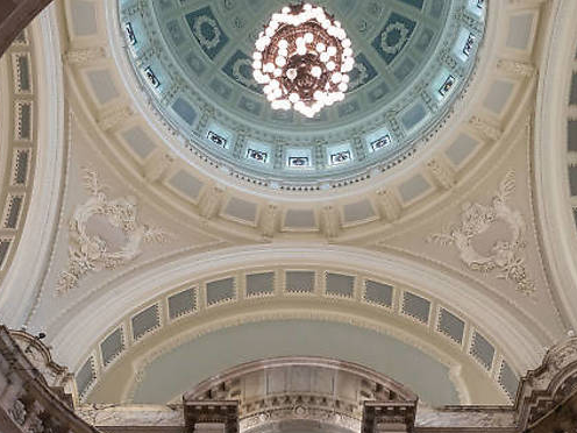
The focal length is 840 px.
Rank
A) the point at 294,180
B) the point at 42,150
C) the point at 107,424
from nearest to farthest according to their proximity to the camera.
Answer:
the point at 107,424 → the point at 42,150 → the point at 294,180

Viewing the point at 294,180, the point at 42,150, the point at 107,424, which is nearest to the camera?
the point at 107,424

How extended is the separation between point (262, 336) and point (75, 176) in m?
5.16

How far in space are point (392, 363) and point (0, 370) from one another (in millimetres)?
10412

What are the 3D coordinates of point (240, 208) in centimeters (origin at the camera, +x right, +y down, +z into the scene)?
(-107, -17, 1866)

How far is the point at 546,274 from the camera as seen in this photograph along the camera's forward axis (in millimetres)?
15943

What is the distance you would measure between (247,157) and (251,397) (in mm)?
8764

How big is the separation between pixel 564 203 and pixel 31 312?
1010 centimetres

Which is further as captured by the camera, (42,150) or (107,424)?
(42,150)

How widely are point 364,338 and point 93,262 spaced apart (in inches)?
232

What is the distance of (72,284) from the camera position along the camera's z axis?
52.6 feet

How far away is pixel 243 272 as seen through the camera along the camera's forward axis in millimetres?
18142

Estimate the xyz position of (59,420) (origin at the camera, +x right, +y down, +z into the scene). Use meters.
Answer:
(-2.35, 2.11, 8.76)

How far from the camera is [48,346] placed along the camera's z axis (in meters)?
13.1

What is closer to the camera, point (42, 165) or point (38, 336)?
point (38, 336)

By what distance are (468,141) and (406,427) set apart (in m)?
8.28

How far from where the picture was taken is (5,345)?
27.8 feet

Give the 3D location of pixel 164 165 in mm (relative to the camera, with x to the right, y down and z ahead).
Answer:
(-2630, -1076, 17964)

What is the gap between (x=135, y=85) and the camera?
702 inches

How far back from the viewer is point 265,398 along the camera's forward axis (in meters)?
12.9

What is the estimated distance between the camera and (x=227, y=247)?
1836 cm

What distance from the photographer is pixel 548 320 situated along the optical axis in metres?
15.3
